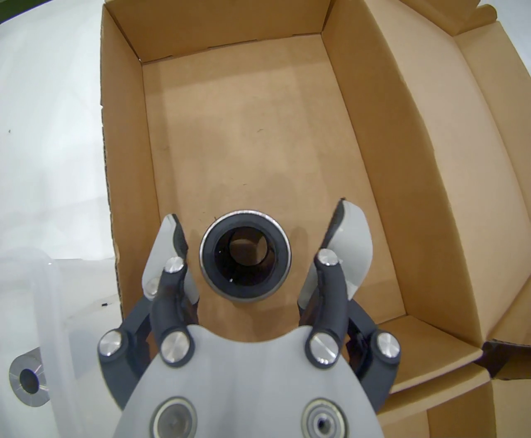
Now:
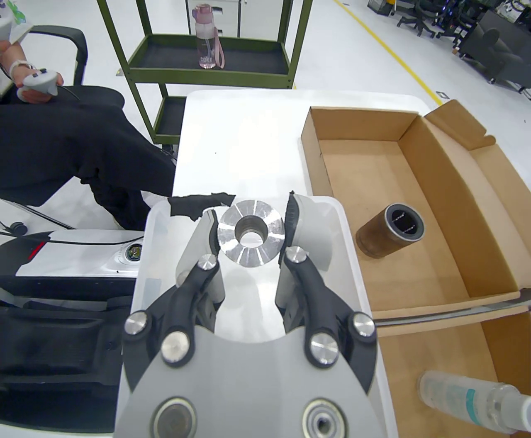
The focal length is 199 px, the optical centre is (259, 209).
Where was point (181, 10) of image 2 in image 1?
out of view
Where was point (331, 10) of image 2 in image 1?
out of view
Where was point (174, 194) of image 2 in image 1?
out of view
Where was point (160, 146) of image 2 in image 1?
hidden
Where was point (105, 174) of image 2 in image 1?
out of view
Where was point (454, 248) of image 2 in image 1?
[393, 239]
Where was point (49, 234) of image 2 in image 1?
out of view
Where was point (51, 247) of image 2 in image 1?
out of view
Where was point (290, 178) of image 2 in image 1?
hidden
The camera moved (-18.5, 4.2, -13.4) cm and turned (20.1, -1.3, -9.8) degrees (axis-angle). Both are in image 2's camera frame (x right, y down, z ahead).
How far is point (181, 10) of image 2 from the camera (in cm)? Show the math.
Match in image 1: out of view, so can't triangulate
Depth by eye ≈ 211.6 cm
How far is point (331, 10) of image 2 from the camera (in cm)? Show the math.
Match in image 1: out of view, so can't triangulate
Depth by eye ≈ 244.7 cm
